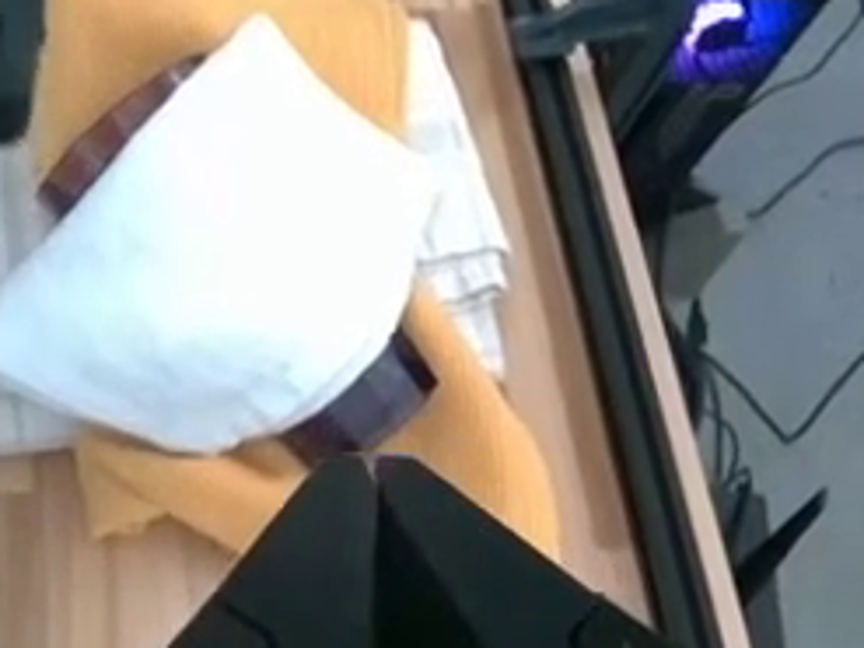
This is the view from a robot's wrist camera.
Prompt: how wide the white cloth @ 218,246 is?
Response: Close to 11.9 centimeters.

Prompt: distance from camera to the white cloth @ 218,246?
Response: Around 41.0 centimeters.

